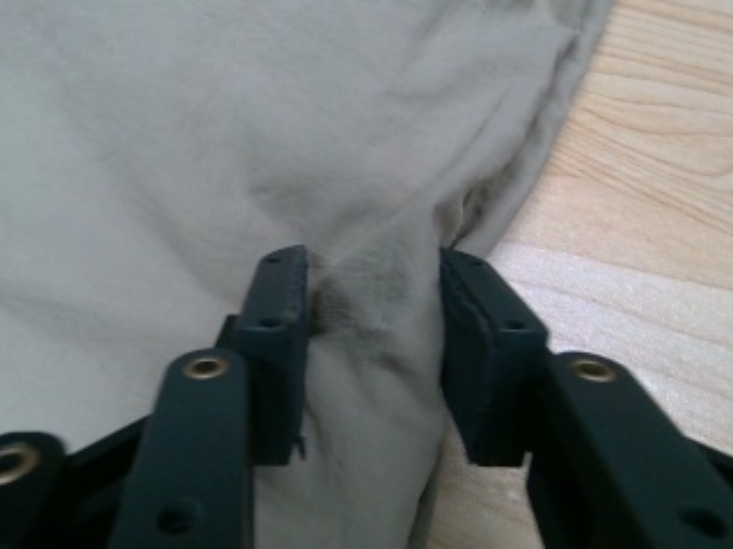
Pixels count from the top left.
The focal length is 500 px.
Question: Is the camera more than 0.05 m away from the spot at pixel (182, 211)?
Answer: yep

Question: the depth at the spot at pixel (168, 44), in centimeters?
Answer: 12.8 cm

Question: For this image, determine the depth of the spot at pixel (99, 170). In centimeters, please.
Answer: 10.9 cm

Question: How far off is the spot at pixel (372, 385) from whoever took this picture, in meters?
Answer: 0.091 m

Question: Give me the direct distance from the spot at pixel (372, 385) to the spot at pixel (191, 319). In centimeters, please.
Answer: 3.7 cm

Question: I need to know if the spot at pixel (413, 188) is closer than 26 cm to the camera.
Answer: yep

